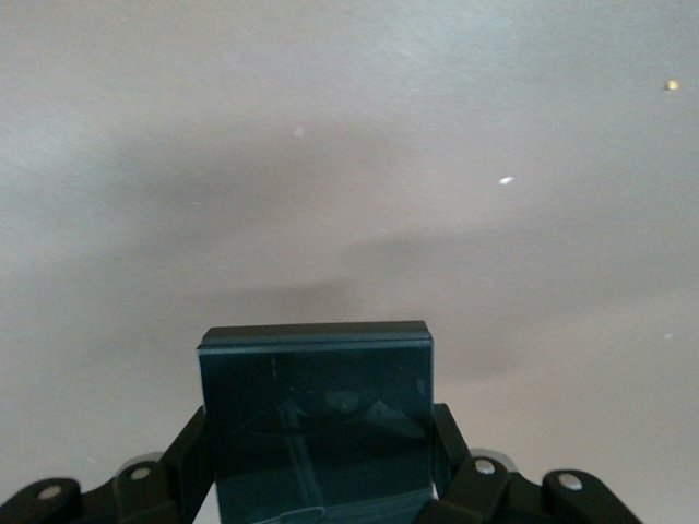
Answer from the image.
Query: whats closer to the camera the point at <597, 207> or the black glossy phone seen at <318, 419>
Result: The black glossy phone seen at <318, 419>.
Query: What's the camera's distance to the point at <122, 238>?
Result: Approx. 19.9 cm.
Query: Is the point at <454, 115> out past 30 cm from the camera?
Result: No.
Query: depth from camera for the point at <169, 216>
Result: Approx. 19.6 cm.
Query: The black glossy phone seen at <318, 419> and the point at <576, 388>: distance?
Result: Approx. 17.9 cm.
